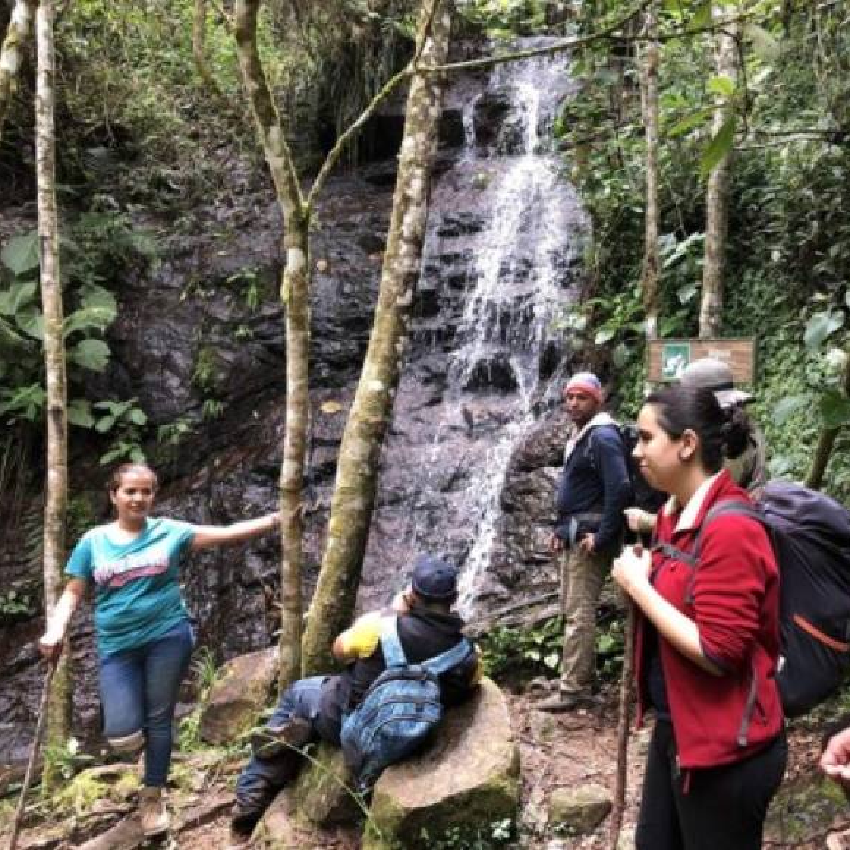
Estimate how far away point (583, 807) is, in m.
3.94
